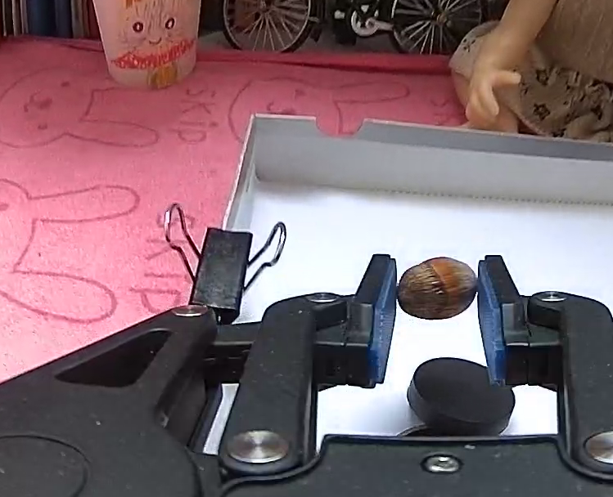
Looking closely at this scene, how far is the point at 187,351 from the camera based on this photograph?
0.305 feet

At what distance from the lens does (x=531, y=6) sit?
0.963 ft

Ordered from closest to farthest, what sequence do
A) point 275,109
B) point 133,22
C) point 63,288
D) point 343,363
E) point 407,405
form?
point 343,363 → point 407,405 → point 63,288 → point 133,22 → point 275,109

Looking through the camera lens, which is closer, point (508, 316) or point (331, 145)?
point (508, 316)

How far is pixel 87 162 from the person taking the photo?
282mm

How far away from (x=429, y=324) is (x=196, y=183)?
0.124 metres

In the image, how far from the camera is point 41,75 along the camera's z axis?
336 millimetres

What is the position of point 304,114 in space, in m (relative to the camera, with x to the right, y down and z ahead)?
(-0.002, -0.072, 0.328)

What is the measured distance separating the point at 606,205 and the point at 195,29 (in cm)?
24.2

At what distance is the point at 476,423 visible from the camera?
178 mm

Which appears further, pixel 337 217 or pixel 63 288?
pixel 337 217

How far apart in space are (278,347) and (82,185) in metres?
0.209

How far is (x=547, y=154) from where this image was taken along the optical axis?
26.0 cm

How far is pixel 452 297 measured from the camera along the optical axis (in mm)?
150

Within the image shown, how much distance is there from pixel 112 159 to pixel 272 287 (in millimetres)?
112

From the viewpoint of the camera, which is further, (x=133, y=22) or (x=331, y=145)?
(x=133, y=22)

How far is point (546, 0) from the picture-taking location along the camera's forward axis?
0.953ft

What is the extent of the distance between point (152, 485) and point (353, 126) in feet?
0.917

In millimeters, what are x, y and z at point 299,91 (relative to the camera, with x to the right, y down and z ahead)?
(-5, -88, 340)

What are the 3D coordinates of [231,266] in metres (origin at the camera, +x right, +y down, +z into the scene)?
(-0.024, 0.006, 0.191)

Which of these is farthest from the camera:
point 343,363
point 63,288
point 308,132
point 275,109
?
point 275,109

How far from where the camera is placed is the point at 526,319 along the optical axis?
10.7 cm

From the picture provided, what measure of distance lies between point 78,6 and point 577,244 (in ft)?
1.070
